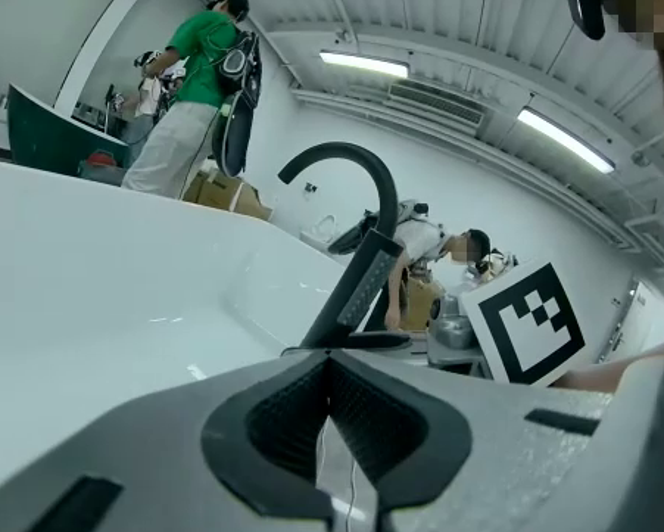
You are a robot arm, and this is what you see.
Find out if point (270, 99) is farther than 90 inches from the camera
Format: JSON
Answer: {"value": true}
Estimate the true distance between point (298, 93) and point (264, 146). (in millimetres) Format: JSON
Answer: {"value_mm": 1184}
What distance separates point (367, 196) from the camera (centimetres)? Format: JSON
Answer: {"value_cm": 345.8}
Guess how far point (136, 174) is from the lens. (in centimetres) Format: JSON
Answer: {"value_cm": 85.1}
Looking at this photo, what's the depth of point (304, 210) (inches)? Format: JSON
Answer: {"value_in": 149.4}
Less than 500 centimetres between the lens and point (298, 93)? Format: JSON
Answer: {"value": true}
